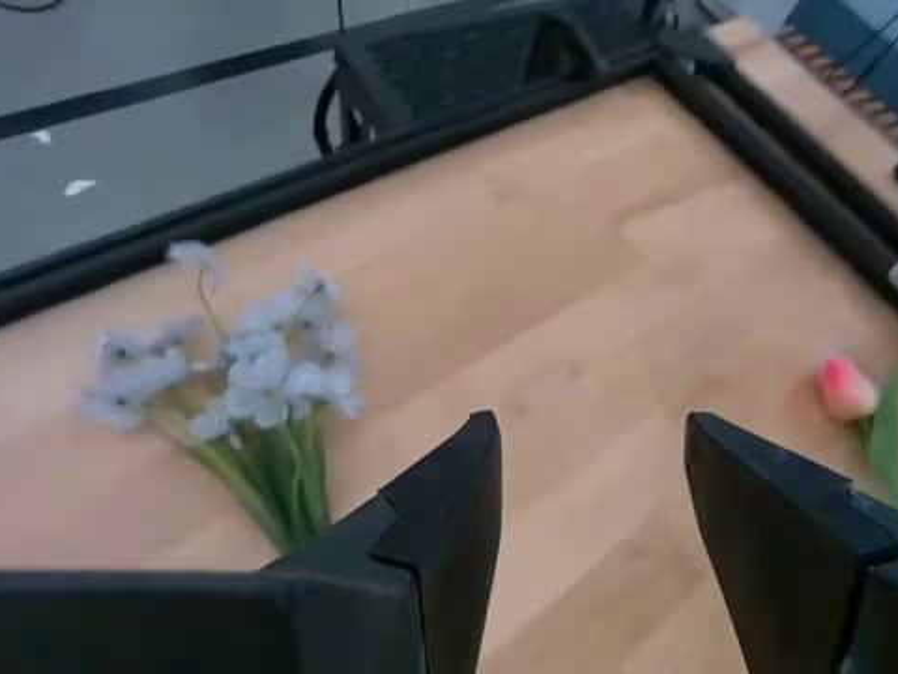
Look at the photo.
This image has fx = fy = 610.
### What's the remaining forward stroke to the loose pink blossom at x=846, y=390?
28.2 centimetres

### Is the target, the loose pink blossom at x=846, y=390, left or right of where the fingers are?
right

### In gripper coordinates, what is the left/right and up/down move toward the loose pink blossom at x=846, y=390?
right: 20.3 centimetres, down: 11.6 centimetres

